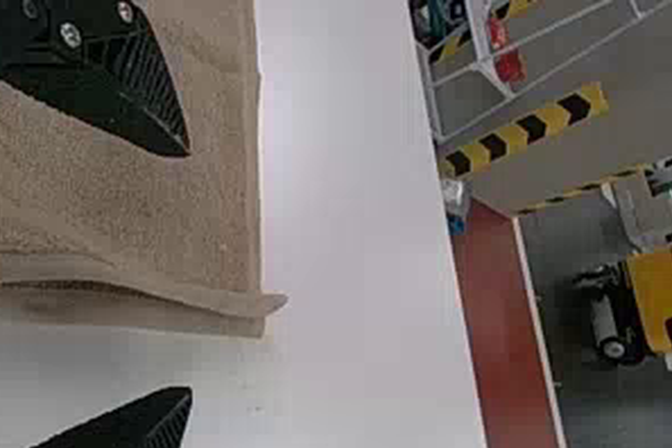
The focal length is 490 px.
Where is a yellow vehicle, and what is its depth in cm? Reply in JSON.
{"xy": [648, 299], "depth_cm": 351.3}
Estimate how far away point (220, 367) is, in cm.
28.6
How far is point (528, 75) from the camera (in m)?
2.098
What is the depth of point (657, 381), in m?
5.072
